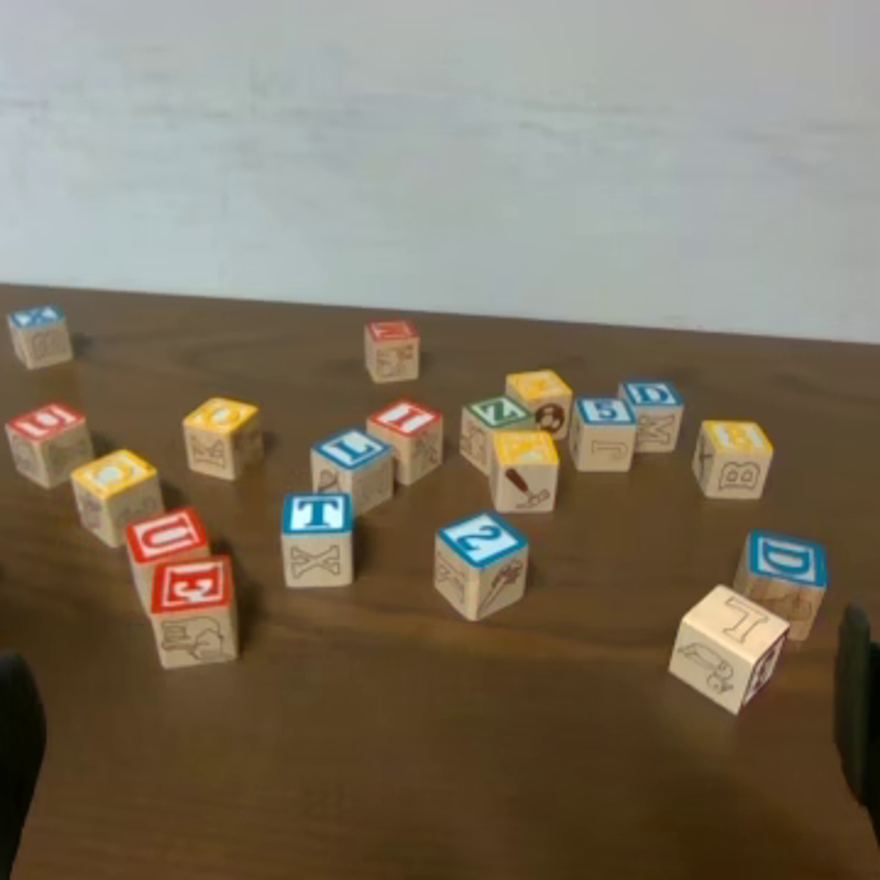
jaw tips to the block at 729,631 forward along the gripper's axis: 170 millimetres
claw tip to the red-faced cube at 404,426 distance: 323 millimetres
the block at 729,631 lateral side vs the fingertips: right
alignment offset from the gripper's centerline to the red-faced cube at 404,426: 17 millimetres to the left, then 96 millimetres down
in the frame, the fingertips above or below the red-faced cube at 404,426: below
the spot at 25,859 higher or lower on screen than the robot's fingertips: lower
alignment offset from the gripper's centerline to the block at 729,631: 111 millimetres to the right, then 120 millimetres down
